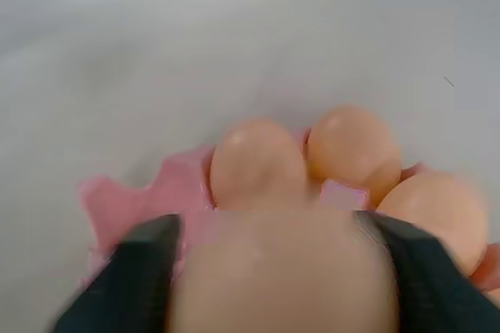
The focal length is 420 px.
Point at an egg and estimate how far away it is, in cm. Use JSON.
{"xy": [351, 147], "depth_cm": 15.0}
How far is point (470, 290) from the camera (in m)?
0.06
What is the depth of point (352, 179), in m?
0.15
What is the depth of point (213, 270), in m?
0.07
